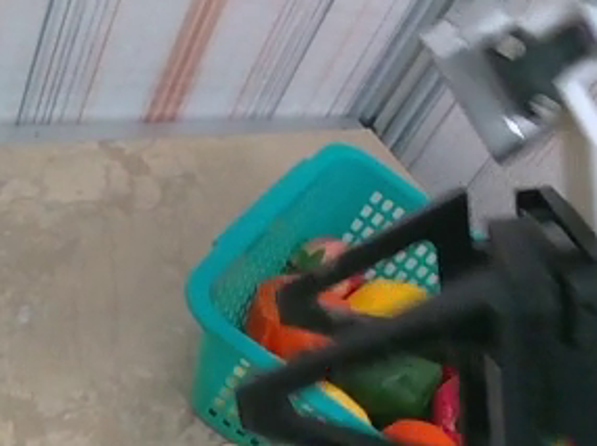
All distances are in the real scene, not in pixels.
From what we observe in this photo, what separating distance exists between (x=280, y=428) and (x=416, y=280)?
0.446 metres

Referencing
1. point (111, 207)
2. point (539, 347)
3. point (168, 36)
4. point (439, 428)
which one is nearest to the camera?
point (539, 347)

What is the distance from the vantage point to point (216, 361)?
46.3 centimetres

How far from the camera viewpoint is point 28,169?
611 mm

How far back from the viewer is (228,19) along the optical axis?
73.1 centimetres

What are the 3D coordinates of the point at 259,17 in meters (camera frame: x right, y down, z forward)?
(-0.034, -0.184, 0.755)

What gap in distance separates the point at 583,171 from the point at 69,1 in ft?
1.628

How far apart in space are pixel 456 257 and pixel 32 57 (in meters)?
0.464

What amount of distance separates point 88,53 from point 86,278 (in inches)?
8.13

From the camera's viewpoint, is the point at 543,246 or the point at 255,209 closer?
the point at 543,246

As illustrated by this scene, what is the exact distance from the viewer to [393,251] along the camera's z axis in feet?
0.927

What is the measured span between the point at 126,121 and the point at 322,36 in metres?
0.218

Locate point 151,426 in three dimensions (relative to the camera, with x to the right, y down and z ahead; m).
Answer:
(-0.090, 0.125, 0.493)

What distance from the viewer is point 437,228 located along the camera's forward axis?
0.908 ft

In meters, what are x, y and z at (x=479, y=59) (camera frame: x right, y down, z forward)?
(0.047, -0.042, 0.213)

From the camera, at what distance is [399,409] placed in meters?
0.542

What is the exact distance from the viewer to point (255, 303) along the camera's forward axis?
21.46 inches

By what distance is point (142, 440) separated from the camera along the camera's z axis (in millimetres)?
482

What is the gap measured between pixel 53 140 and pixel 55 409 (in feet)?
0.881

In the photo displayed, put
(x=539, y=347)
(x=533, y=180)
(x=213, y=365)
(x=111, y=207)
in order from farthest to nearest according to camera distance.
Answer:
(x=533, y=180), (x=111, y=207), (x=213, y=365), (x=539, y=347)

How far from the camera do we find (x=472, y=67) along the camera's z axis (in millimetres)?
215

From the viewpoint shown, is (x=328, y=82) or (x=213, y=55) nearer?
(x=213, y=55)

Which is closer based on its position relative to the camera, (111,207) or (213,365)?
(213,365)
